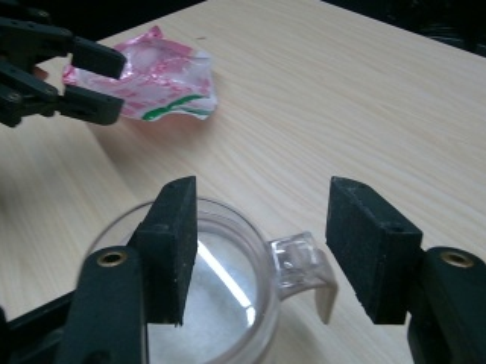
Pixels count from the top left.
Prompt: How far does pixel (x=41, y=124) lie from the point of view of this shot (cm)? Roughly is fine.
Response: 36 centimetres or so.

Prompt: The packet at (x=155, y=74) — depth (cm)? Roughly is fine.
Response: About 34 centimetres.

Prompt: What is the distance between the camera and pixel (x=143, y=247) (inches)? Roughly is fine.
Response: It's 3 inches away.

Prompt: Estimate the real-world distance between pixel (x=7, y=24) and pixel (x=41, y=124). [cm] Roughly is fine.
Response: Straight line: 15 centimetres.

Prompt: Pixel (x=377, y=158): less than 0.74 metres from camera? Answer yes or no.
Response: Yes.

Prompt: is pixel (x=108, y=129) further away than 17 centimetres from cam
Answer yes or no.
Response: Yes.

